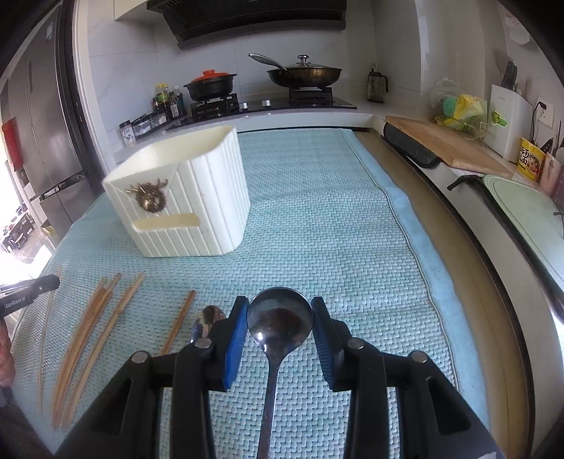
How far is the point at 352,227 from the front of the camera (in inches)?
10.85

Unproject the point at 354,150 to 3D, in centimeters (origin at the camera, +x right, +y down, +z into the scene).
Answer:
(18.5, -23.1, 47.4)

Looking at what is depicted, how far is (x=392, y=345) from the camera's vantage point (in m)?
0.157

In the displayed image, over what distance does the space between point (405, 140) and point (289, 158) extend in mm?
275

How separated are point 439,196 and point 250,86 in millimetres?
1139

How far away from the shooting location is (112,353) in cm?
16.2

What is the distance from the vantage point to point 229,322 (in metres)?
0.087

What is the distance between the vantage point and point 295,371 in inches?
6.10

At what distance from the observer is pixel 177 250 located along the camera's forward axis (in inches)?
9.99

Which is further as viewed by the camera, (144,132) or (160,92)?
(160,92)

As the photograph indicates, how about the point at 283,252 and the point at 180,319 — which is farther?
the point at 283,252

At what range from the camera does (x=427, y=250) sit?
0.228m

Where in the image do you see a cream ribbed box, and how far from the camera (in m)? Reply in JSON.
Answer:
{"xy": [183, 197], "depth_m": 0.197}

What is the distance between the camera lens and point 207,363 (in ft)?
0.213

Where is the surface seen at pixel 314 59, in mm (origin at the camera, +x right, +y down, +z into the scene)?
(194, -998, 841)

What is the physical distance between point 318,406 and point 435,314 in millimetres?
144

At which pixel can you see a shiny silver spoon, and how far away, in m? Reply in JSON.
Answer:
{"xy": [280, 320], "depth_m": 0.101}

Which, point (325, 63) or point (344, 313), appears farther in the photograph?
point (325, 63)

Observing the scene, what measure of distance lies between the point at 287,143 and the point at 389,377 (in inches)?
22.51
